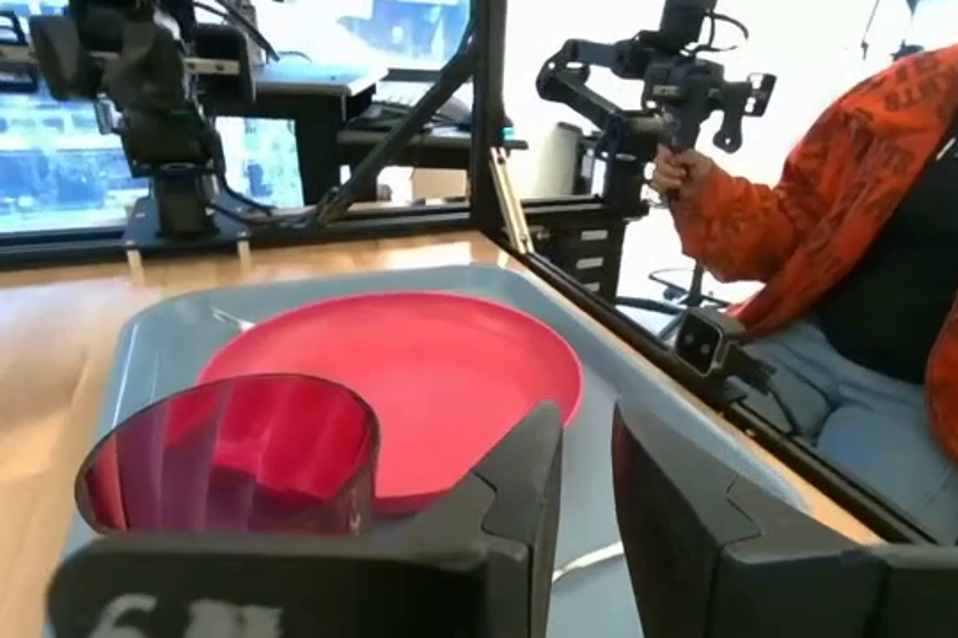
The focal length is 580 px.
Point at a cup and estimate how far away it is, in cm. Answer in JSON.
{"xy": [233, 451], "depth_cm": 24.5}
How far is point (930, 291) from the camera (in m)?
0.597
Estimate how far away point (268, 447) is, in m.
0.252
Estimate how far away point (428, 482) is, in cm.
37.9
